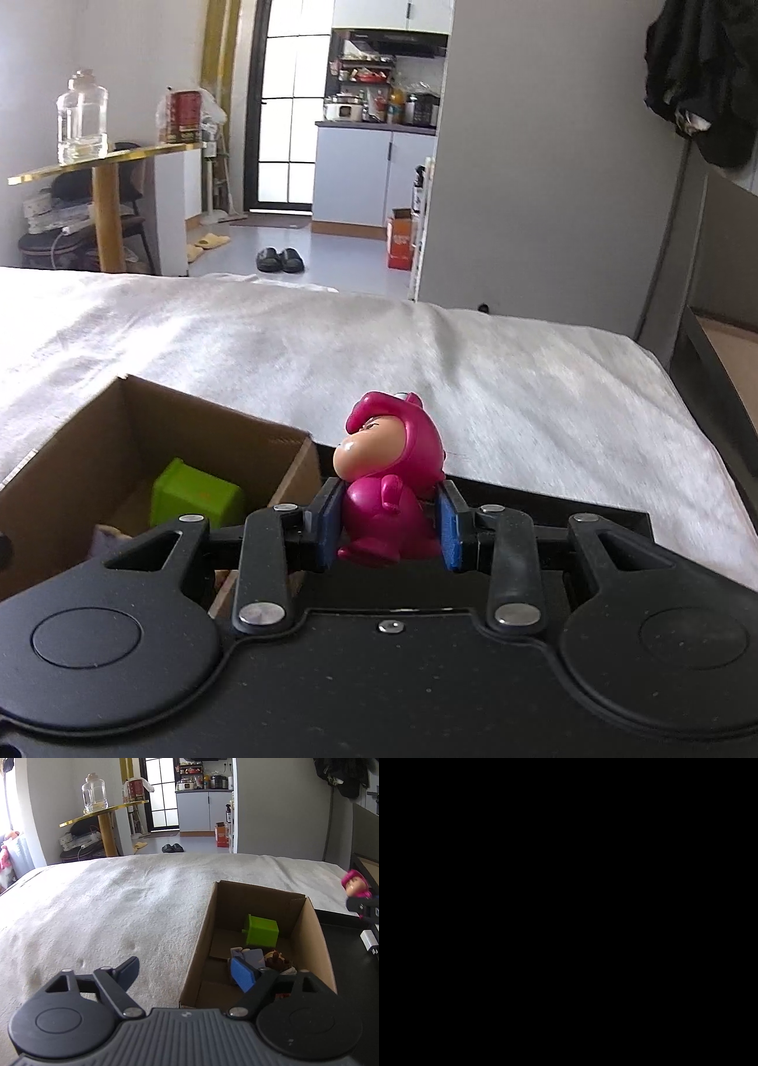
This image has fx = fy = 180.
between the grey-blue toy @ 251,955 and the white blanket @ 103,912 which is further from camera
white blanket
What's the depth to the green cube @ 261,933 (centimeters)?
22.9
What distance is there between point 330,857 and the grey-blue toy @ 251,955 (centimeters)?
163.4
